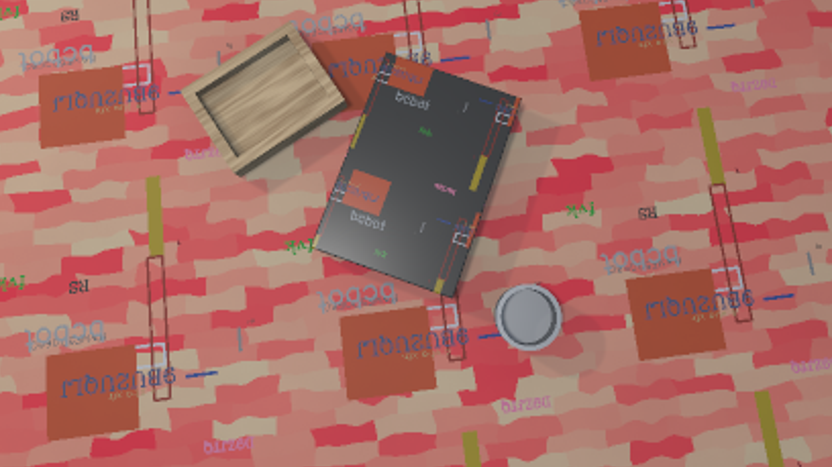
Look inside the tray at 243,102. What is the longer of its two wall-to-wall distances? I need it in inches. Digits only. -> 2.4
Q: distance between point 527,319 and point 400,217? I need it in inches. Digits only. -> 3.4
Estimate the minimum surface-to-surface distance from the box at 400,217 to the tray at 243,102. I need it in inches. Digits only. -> 0.5
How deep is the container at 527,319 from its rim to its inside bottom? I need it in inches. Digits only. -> 0.5
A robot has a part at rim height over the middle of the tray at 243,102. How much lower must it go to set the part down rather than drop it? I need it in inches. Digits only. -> 0.3
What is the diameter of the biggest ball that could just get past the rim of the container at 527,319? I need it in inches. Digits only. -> 1.1
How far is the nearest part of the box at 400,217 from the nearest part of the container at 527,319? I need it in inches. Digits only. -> 0.9
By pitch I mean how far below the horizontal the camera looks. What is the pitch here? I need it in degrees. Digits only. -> 85
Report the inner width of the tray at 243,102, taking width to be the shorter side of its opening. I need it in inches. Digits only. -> 1.7
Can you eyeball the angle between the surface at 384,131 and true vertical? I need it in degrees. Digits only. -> 90
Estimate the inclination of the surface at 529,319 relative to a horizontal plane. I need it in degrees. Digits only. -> 0
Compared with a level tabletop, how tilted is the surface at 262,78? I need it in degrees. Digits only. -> 0
